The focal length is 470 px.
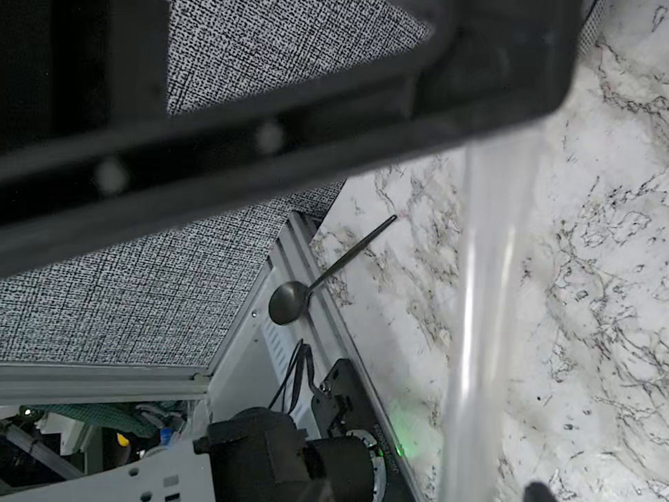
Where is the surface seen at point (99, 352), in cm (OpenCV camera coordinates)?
(-28.7, 12.0, 67.0)

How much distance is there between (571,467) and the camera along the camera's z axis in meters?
0.273

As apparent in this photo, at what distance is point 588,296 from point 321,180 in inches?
11.32

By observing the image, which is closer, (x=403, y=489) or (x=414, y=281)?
(x=403, y=489)

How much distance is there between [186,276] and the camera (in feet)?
2.109

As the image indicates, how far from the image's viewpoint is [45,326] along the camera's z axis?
62.5 centimetres

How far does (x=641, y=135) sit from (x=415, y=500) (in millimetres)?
310

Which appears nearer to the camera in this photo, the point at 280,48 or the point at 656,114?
the point at 656,114

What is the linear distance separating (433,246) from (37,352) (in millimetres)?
506

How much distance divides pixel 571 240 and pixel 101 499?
0.330m

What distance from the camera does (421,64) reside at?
0.148 feet

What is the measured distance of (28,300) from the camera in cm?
60.1

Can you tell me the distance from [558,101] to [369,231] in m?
0.441

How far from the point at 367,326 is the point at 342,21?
0.302m

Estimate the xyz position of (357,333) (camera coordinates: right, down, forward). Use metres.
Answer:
(0.028, 0.077, 0.474)

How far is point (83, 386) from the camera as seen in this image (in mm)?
667

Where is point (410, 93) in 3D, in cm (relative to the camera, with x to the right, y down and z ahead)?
(0.8, -1.5, 4.6)

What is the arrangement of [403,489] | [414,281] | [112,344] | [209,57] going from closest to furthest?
[403,489]
[414,281]
[209,57]
[112,344]

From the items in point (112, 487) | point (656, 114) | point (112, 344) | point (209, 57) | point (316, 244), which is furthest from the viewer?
point (112, 344)

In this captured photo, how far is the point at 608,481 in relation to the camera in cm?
25.3

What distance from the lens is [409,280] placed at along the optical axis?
424 millimetres

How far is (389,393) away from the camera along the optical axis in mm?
422

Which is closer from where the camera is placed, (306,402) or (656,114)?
(656,114)
